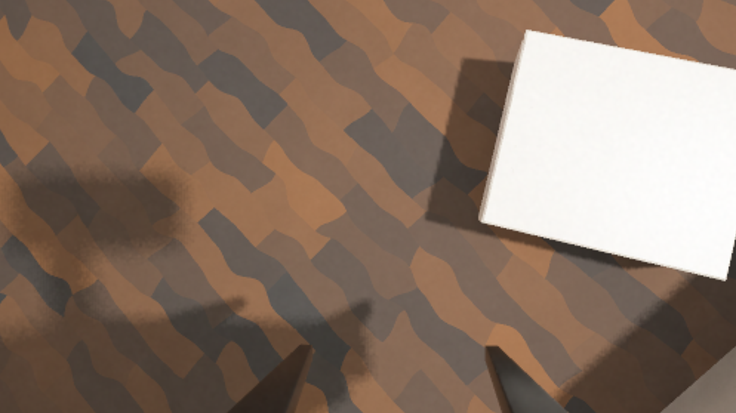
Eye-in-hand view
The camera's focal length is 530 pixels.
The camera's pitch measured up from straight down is 10 deg.
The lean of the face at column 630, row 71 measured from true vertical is 90 deg.
